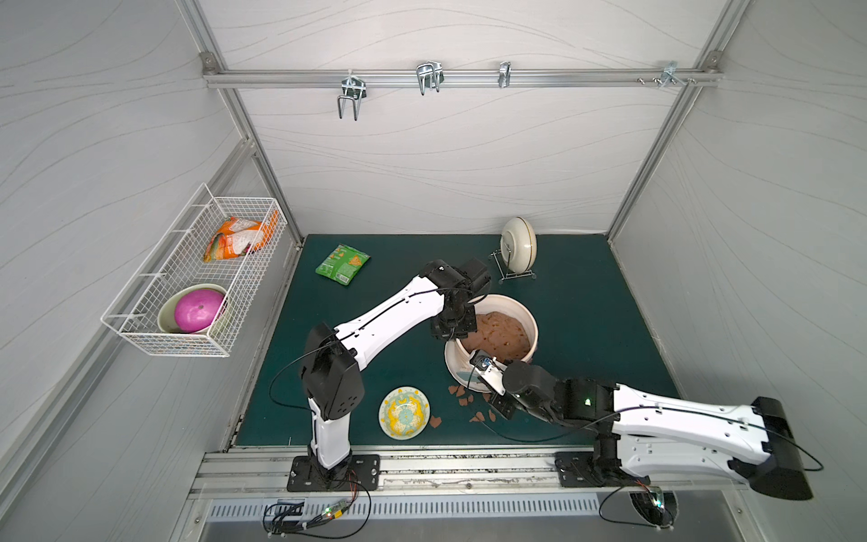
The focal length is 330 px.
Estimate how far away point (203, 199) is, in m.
0.76
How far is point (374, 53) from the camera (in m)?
0.80
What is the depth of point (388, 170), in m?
1.08
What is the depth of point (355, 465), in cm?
75.4
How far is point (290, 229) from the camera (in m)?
1.19
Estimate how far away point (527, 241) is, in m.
0.98
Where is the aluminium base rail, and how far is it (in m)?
(220, 473), 0.762 m
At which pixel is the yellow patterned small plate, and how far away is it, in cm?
(404, 410), 83.1 cm
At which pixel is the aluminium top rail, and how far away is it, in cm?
(331, 80), 79.4 cm
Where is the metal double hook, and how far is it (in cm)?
(352, 87), 79.6 cm
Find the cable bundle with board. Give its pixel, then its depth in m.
(356, 507), 0.712 m
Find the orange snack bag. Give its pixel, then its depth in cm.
(238, 237), 72.6 cm
